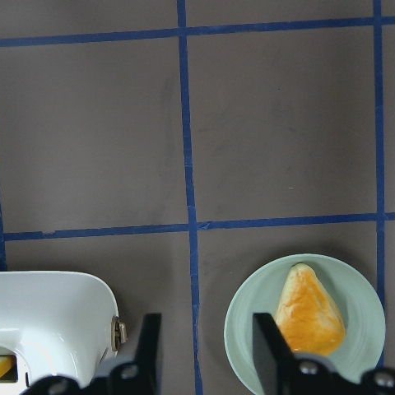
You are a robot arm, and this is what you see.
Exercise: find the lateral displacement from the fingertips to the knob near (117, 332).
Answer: Taken left-right from the claw, the knob near (117, 332) is located 84 millimetres left.
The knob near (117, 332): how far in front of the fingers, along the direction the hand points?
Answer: In the gripper's forward direction, the gap from the tips to the knob near (117, 332) measures 276 millimetres.
